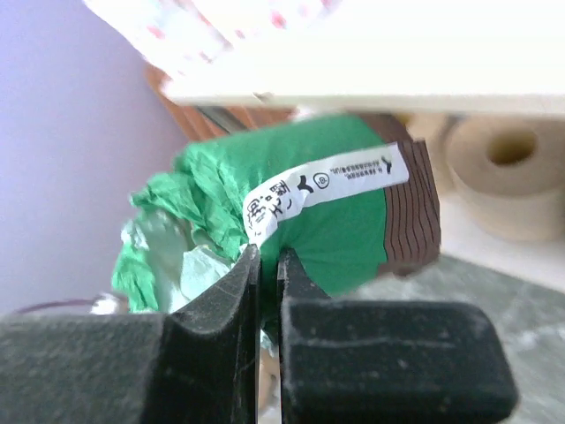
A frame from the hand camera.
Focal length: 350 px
Q1. Say the depth of the spot at (58, 39).
A1. around 25.8 inches

Q2. What's the as-the-crow-flies distance from the spot at (190, 125) to the spot at (335, 75)?
A2. around 27.0 inches

Q3. Check if the spot at (536, 295) is closer to camera than the spot at (335, 75). Reply YES or NO.
A3. NO

Q4. Please report the distance between the lens and the spot at (549, 335).
A4. around 14.4 inches

Q5. Find the distance between the spot at (536, 295) and the spot at (517, 306).
A5. around 0.9 inches

Q6. Could you estimate how far the spot at (190, 125) is from the camera?
A6. around 32.6 inches

Q7. Which is nearer to us in this shot, the spot at (477, 130) or the spot at (517, 306)?
A7. the spot at (477, 130)

